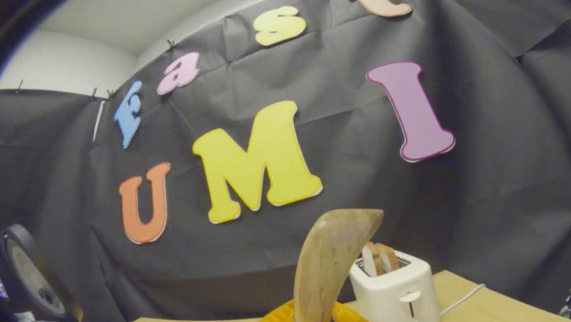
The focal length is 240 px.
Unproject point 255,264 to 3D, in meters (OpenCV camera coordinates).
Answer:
(-0.089, 0.317, 0.605)

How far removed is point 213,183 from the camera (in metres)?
0.712

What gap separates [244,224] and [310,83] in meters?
0.496

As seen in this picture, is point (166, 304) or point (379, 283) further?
point (166, 304)

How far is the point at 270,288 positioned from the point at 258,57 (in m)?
0.837

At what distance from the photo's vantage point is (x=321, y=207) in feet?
1.915

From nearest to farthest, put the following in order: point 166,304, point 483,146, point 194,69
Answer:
point 483,146 < point 166,304 < point 194,69

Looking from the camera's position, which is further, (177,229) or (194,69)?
(194,69)

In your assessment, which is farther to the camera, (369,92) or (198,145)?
(198,145)

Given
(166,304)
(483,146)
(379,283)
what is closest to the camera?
(379,283)

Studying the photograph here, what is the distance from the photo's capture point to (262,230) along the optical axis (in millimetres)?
622

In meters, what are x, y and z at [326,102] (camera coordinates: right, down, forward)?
(0.108, -0.188, 0.645)

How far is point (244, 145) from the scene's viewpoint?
27.81 inches

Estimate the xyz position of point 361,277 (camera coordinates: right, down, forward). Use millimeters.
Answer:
(134, 232, 364)

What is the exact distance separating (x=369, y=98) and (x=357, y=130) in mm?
112

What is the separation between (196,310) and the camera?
63.9cm

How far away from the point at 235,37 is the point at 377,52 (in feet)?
1.857

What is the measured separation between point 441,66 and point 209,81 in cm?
76.9

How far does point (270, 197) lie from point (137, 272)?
71.7cm

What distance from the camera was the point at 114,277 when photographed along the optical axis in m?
0.810

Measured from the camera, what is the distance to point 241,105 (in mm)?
746

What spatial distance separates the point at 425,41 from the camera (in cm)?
56.7

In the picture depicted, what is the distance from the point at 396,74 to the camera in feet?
1.930
